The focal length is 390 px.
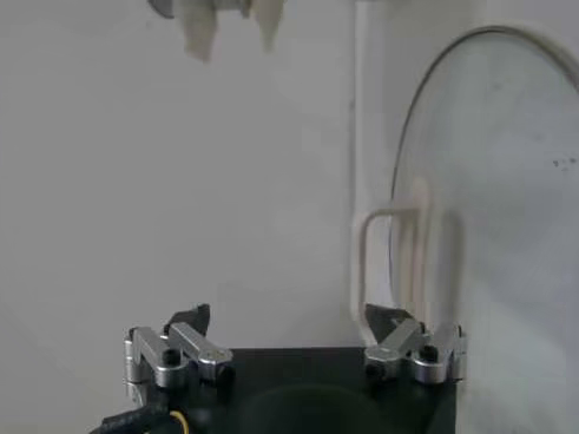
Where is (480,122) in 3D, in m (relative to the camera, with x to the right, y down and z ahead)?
(0.116, -0.058, 0.243)

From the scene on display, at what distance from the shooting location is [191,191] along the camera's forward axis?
2.091 feet

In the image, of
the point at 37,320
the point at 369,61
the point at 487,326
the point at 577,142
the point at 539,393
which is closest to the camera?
the point at 577,142

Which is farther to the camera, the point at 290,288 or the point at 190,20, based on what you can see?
the point at 290,288

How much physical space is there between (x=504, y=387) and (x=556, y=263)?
8.6 centimetres

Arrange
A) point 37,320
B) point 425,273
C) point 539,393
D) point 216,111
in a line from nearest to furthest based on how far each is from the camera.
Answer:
1. point 539,393
2. point 425,273
3. point 216,111
4. point 37,320

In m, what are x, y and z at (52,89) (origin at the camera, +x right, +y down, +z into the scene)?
(-0.378, -0.204, 0.594)

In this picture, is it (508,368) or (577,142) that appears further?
(508,368)

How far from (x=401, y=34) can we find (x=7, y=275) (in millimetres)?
721

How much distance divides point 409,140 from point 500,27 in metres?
0.138

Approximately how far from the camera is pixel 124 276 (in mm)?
662

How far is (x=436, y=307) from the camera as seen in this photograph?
0.314 m

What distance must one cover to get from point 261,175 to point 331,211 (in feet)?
0.433

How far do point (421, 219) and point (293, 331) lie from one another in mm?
421

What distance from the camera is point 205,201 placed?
64.1cm

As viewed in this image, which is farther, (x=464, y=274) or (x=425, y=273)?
(x=425, y=273)

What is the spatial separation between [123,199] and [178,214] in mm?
96

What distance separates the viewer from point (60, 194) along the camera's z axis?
62.9cm

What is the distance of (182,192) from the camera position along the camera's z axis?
2.091 feet

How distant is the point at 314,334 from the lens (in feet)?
2.269

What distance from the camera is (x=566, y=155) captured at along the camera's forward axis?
17.5 centimetres

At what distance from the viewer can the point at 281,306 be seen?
26.79 inches

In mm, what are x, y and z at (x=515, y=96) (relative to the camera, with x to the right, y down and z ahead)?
(118, -63, 209)
